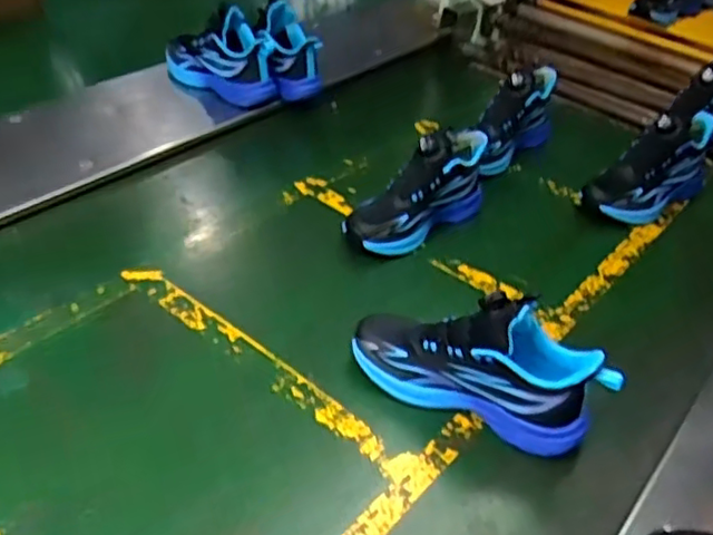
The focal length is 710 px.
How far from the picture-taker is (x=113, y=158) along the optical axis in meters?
1.10

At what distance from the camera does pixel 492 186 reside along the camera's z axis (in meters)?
1.27

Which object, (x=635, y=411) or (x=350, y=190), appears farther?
(x=350, y=190)

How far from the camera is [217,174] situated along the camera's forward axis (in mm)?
1113

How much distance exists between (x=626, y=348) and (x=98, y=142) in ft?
2.75

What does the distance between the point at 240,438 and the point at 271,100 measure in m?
0.76

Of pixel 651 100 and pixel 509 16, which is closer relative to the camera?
pixel 651 100

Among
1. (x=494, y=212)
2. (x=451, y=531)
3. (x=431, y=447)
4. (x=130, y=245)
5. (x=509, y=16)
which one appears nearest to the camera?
(x=451, y=531)

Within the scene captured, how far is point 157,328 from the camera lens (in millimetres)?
817

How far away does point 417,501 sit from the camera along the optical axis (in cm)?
66.4

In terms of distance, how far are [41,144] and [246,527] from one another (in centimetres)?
75.2

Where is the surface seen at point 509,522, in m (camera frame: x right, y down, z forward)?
(0.142, 0.236, 0.652)

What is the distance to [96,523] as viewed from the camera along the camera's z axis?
62.0cm

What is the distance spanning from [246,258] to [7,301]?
29.8cm

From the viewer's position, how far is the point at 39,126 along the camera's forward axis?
3.817ft

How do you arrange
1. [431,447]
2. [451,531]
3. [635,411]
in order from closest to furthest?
[451,531] → [431,447] → [635,411]

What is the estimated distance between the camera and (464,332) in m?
0.70

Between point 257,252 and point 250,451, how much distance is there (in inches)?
14.64

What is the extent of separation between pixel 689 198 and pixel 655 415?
0.56 meters

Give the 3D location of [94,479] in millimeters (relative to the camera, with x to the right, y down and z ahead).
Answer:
(-238, 193, 655)

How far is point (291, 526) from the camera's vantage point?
630 mm

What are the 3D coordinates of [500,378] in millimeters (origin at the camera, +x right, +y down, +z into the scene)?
(139, 107, 678)

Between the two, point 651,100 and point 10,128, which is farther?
point 651,100
